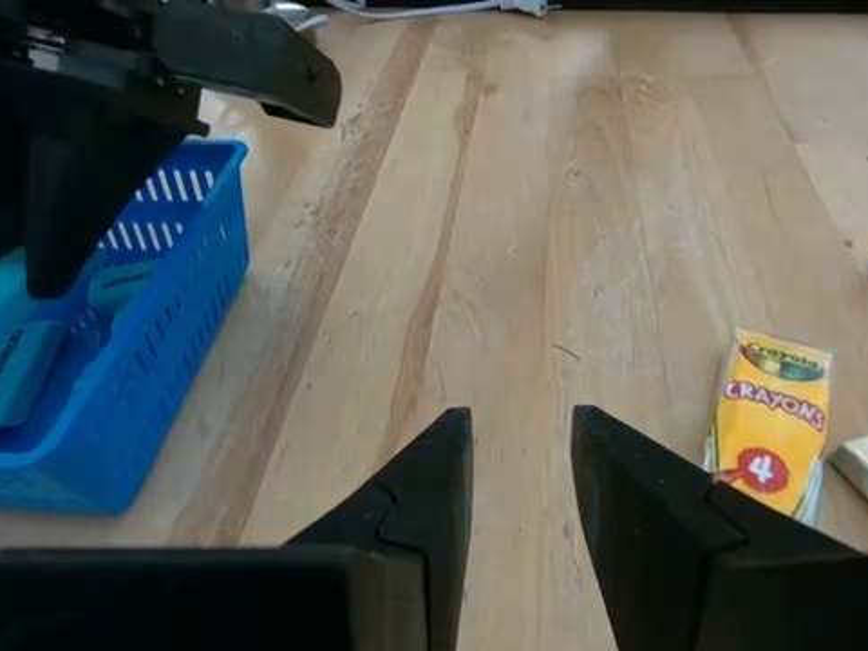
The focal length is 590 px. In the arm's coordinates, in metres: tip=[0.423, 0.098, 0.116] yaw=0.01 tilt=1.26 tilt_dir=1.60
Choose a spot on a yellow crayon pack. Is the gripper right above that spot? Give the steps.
Yellow crayon pack: at (769, 420)
Spot straight below the gripper: (521, 642)
Gap right in the image ≈ 0.089 m
Gap up in the image ≈ 0.061 m
Image right, in the arm's axes = (cos(yaw), sin(yaw)) = (cos(0.01), sin(0.01)) = (1.000, 0.010)
Image up, in the arm's axes = (-sin(yaw), cos(yaw)) = (-0.010, 1.000)
Move = gap right × image right + gap up × image up = 0.089 × (1.000, 0.010) + 0.061 × (-0.010, 1.000) = (0.088, 0.062) m
Goal = tip + move = (0.423, 0.098) + (0.088, 0.062) = (0.511, 0.160) m
Length of the move = √(0.088² + 0.062²) = 0.108 m
Lined up (within 0.02 m)? 0.108 ≥ 0.02, so no
